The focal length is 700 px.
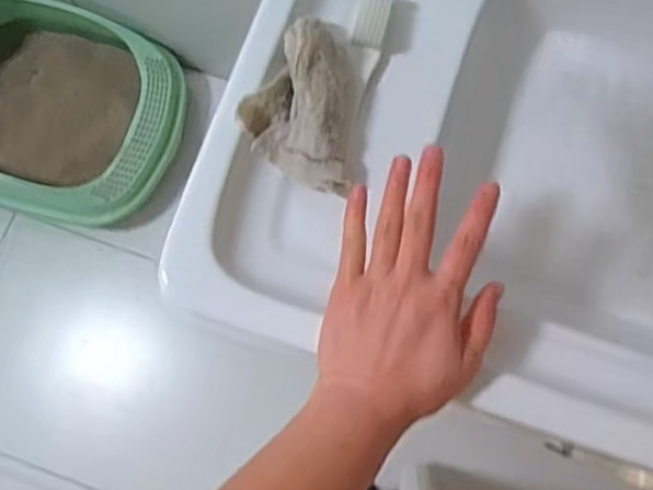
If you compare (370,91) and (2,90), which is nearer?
(370,91)

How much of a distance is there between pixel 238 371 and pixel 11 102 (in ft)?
2.373

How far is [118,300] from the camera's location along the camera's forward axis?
1.413 m

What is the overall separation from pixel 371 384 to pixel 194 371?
1.182 m

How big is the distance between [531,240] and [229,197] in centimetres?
25.2

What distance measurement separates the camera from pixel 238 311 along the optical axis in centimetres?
155.9

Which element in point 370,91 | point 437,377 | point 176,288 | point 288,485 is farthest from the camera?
point 176,288

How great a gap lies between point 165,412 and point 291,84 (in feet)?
3.883

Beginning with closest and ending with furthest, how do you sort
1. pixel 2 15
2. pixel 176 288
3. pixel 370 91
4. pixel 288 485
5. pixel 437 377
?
pixel 288 485 < pixel 437 377 < pixel 370 91 < pixel 2 15 < pixel 176 288

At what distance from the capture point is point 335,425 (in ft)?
1.316

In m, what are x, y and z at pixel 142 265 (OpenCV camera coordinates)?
(-0.358, 0.036, 1.395)

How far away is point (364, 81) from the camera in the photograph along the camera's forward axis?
51.4 cm

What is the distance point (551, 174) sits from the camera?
23.21 inches

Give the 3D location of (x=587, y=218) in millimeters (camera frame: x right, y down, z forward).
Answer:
(221, -23, 585)

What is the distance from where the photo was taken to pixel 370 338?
431 millimetres

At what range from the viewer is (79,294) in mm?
1368

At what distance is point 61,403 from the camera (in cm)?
144.2

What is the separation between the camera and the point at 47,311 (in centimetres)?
135.9

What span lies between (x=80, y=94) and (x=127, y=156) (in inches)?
7.76

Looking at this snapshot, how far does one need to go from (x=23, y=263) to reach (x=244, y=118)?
3.156 ft

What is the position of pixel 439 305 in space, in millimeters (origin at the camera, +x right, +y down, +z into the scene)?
(70, 35, 431)

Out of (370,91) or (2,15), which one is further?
(2,15)
